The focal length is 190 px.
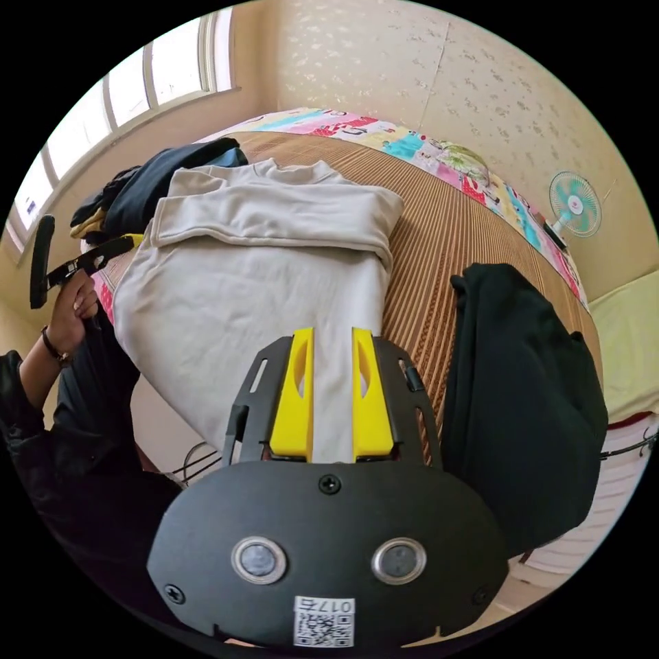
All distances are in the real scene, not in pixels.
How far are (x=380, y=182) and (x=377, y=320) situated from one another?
0.488 meters

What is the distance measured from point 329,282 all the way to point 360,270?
0.057 m

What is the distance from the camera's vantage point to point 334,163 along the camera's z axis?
485mm

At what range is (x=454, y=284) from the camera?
33.4cm

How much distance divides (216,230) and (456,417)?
51.2 centimetres

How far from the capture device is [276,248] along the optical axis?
12.09 inches

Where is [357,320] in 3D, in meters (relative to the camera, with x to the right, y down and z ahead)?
(0.039, -0.021, 0.270)

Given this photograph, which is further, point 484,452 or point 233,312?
point 233,312

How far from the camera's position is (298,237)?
0.315 meters

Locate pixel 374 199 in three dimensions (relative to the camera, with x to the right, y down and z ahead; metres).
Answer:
(0.091, -0.278, 0.333)

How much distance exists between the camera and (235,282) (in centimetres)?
27.3

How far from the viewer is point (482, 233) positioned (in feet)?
1.488

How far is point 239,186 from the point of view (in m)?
0.344

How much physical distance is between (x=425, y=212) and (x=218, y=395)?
2.068ft

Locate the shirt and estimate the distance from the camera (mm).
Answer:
(254, 288), 273 mm

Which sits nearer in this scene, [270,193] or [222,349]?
[222,349]

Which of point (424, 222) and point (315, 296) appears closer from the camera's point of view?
point (315, 296)

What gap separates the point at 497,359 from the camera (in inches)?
7.65

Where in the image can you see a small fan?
(576, 195)
